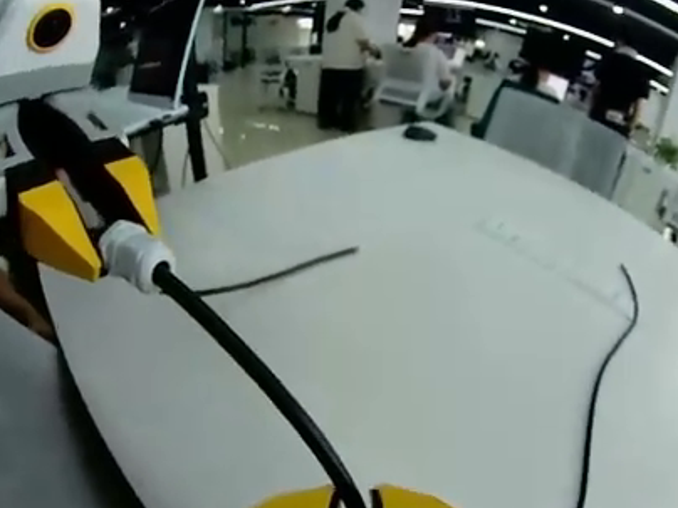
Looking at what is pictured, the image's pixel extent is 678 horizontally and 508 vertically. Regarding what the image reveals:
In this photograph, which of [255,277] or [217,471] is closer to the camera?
[217,471]

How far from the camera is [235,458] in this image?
9.10 inches

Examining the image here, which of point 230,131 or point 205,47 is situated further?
point 205,47

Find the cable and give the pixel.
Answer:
(267,378)

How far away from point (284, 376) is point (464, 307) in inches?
8.75

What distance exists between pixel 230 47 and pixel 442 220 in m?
5.68

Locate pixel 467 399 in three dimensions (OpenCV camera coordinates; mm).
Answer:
(119, 130, 289)

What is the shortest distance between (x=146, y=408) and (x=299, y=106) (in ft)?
14.35

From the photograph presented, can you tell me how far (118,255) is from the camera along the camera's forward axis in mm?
112

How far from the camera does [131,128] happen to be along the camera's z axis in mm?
495

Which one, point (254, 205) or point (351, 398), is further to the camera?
point (254, 205)

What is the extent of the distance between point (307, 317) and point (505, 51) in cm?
594.2

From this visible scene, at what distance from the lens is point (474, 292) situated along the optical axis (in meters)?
0.42

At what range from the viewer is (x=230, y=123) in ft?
12.67

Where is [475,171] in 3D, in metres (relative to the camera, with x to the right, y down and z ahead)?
(0.325, -0.208, 0.801)

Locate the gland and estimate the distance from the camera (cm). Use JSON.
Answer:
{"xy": [128, 255], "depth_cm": 11.0}

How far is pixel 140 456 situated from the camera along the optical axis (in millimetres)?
218

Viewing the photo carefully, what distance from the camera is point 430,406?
28.2cm

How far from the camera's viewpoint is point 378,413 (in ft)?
0.90
